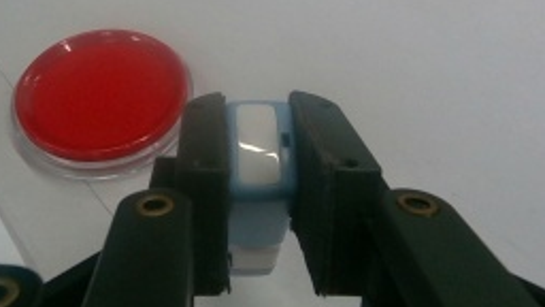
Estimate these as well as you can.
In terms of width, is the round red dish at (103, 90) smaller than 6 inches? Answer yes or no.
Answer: Yes
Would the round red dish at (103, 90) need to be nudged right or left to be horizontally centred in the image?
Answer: Right
